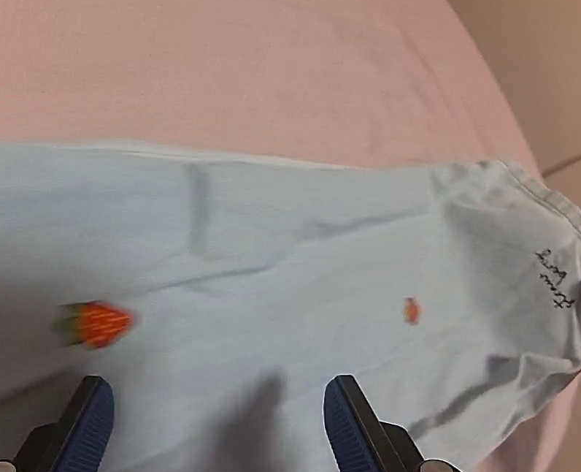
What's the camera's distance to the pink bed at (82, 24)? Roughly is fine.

18 cm

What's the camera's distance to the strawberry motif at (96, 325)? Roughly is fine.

13 cm

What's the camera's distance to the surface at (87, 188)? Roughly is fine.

14 cm

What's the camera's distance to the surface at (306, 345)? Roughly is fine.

18 cm

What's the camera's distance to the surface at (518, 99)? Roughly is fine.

76 cm

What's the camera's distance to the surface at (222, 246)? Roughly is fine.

17 cm

